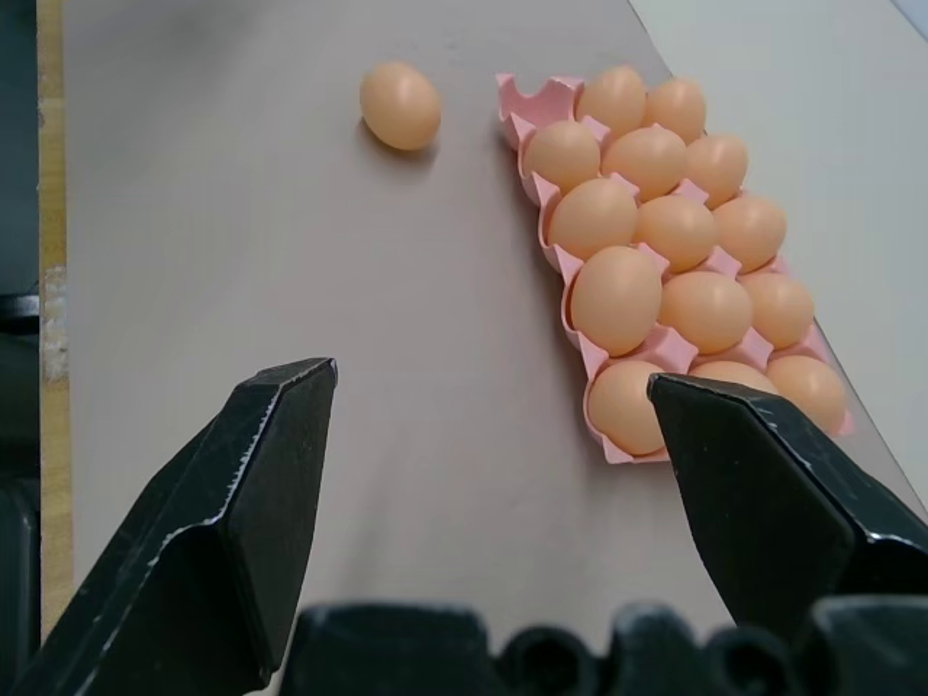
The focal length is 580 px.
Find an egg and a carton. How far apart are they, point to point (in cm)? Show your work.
Egg: at (402, 105), depth: about 28.3 cm
Carton: at (525, 99), depth: about 33.5 cm
Difference across the image: about 7.2 cm
Depth difference = 33.5 - 28.3 = 5.2 cm
Straight-line distance = sqrt(difference across the image^2 + depth difference^2) = sqrt(7.2^2 + 5.2^2) = 8.9 cm
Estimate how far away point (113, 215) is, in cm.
24.6
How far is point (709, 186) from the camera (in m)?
0.32
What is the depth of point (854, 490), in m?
0.06
